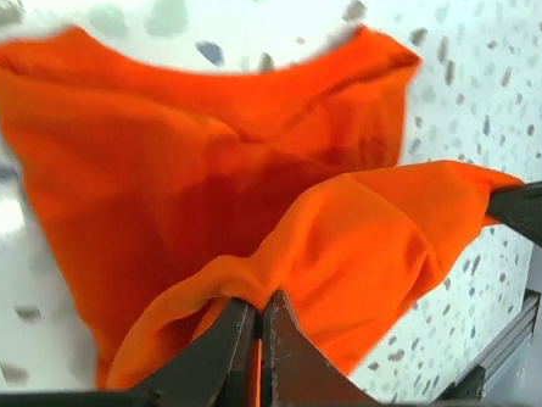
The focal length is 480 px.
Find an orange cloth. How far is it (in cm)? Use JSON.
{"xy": [186, 193], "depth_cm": 21.9}
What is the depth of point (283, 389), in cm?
7.3
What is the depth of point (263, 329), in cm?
10.7
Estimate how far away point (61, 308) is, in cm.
21.4
